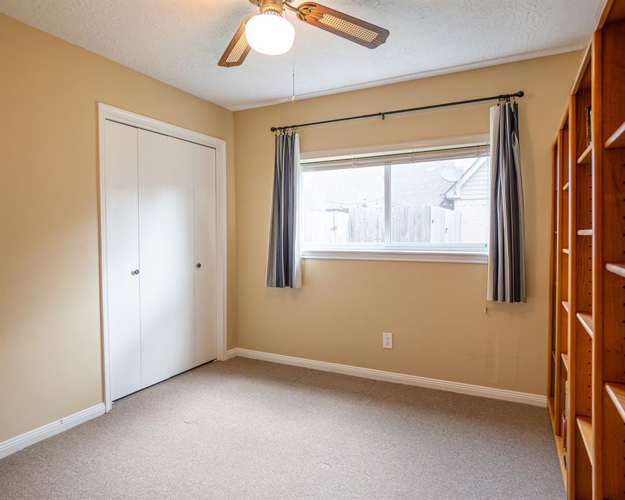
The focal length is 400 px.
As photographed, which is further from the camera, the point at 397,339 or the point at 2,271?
the point at 397,339

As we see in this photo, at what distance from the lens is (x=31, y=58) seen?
2.30 meters

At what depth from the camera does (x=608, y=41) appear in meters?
1.15

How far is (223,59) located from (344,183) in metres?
1.63

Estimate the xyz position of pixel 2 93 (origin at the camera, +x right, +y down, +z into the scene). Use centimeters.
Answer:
(-168, -85, 217)

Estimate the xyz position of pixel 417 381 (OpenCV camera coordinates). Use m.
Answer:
(0.83, 1.03, 3.15)

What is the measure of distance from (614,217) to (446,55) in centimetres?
195

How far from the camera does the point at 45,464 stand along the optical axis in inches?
82.2

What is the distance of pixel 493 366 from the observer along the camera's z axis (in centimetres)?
290

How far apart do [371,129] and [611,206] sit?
2.31 m

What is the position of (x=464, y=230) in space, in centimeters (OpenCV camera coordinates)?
(116, -15, 304)

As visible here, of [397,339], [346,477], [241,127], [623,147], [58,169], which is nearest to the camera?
[623,147]

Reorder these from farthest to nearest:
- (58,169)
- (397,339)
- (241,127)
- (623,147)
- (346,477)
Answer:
(241,127), (397,339), (58,169), (346,477), (623,147)

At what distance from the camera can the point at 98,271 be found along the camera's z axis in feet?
8.76

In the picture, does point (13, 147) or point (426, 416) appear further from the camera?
point (426, 416)

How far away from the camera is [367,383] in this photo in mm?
3238

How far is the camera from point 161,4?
2088mm

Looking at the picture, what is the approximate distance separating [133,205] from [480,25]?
2.57 metres

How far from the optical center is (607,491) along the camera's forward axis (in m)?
1.21

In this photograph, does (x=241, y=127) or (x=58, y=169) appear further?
(x=241, y=127)

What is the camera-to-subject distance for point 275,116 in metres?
3.70

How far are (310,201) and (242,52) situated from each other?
1718 millimetres

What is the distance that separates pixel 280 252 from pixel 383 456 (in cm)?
186
